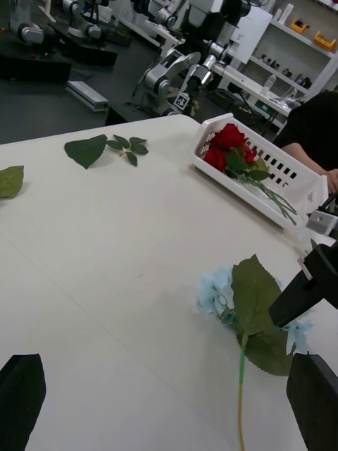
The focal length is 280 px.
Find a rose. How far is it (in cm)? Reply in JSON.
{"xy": [215, 157], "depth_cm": 72.5}
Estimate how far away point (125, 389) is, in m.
0.29
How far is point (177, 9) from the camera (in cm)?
200.9
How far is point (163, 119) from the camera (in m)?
0.93
